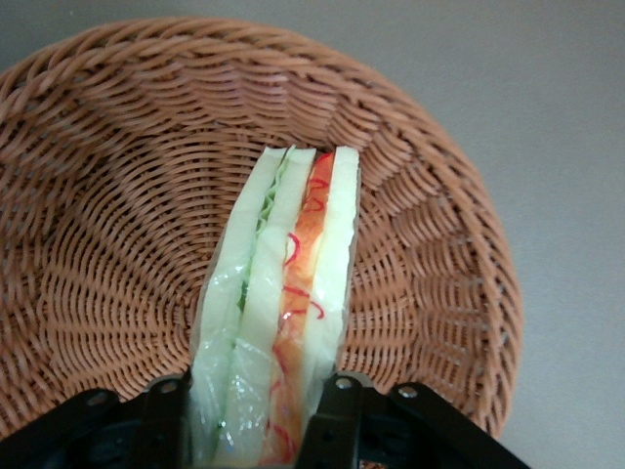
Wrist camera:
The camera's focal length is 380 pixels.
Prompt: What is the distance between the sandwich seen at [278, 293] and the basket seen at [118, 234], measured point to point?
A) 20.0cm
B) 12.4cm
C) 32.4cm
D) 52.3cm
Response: B

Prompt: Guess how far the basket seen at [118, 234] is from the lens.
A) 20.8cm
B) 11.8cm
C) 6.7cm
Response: A

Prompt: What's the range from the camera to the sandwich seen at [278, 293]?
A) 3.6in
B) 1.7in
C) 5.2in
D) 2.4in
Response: C

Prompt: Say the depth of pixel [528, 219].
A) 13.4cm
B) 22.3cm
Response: B

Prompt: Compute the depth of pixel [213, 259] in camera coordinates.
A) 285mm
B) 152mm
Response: B

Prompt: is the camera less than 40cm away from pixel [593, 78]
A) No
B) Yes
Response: B

